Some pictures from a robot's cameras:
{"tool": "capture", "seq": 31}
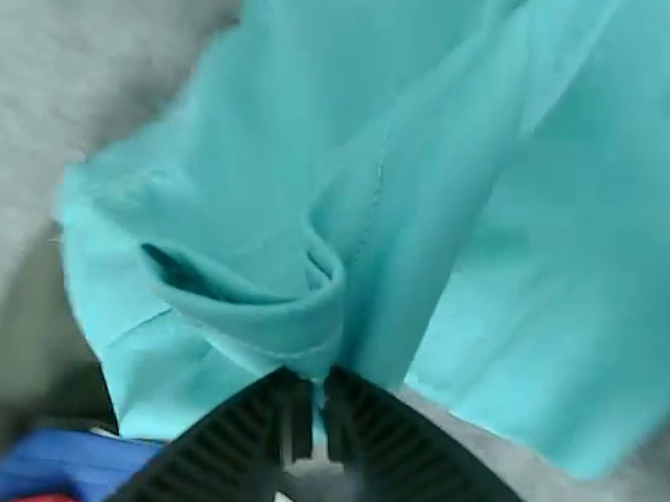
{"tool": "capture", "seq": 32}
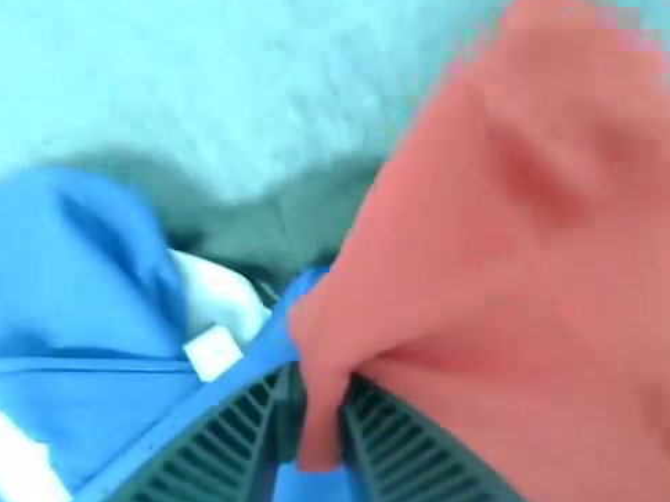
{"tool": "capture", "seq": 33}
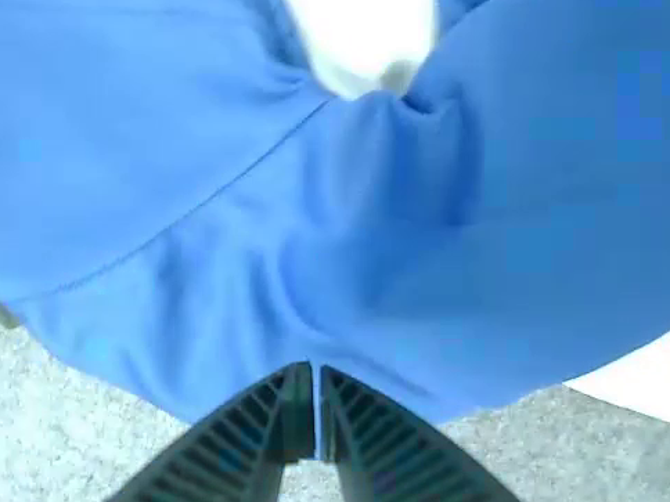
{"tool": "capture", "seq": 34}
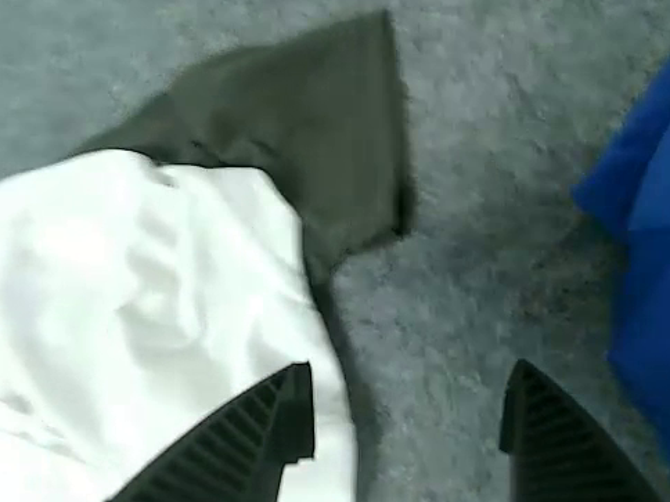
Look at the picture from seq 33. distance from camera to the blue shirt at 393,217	6 inches
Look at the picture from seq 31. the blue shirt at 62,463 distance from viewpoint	9 inches
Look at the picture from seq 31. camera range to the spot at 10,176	10 inches
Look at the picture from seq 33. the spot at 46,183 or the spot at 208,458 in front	the spot at 208,458
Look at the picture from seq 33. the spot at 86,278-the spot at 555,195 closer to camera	the spot at 555,195
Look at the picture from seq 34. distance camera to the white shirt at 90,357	9 inches
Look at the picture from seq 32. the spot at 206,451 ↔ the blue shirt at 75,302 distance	5 inches
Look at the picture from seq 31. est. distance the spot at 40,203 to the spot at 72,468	4 inches
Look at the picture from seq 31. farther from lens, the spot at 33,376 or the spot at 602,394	the spot at 33,376
